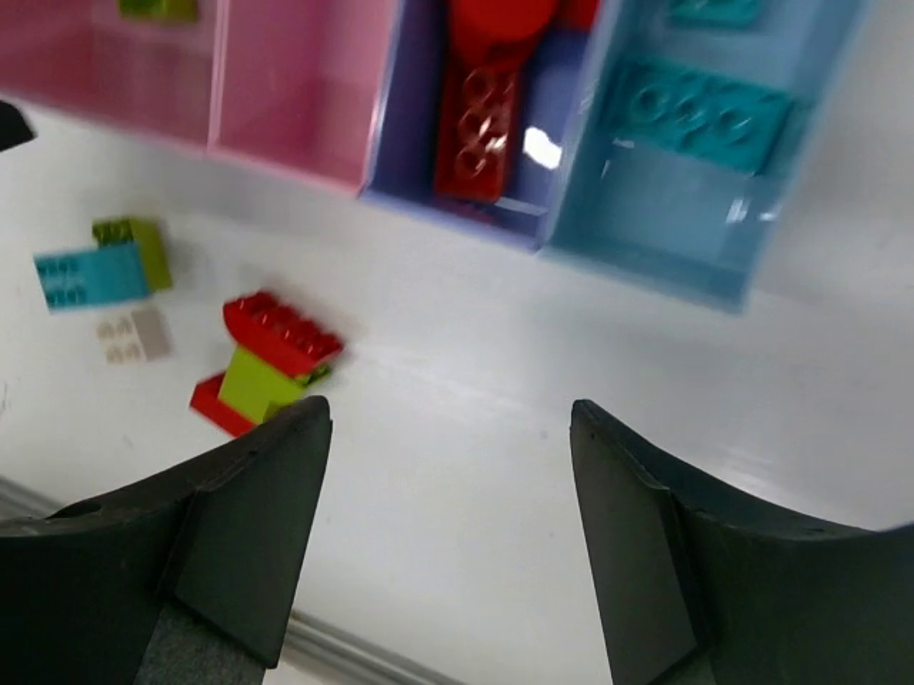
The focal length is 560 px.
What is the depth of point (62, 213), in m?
0.366
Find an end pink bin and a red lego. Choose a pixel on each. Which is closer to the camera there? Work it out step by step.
End pink bin: pixel (267, 84), depth: about 25.5 cm
Red lego: pixel (262, 324), depth: about 30.6 cm
Comparison: 25.5 < 30.6
Closer to the camera: end pink bin
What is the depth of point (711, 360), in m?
0.269
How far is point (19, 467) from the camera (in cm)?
45.1
